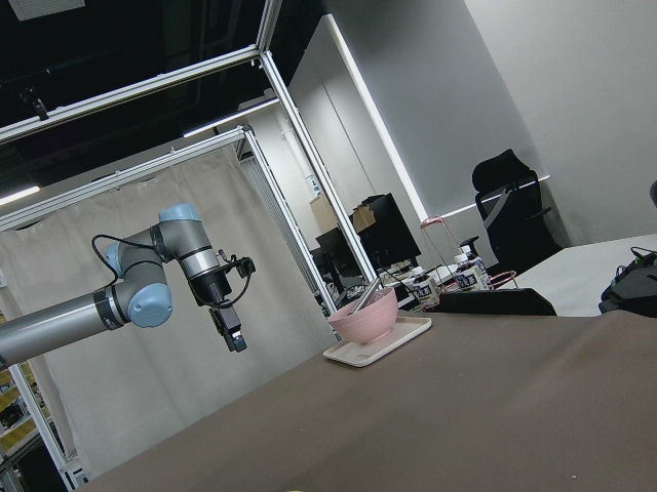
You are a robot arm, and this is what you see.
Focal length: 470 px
Where along the depth axis is the point at [286, 223], counting from the camera? (in feet) A rough figure will do.
7
Where along the depth axis is the point at [79, 440], counting from the camera? (in feet) A rough figure will do.
5
Where along the depth axis is the point at [214, 178], counting from the camera? (in feet) A rough figure will do.
6
Where along the depth axis is the point at [34, 105], counting from the camera? (in feet) A rough figure will do.
4
Where along the depth axis is the point at [434, 326], counting from the camera? (in feet) A rough figure will do.
4
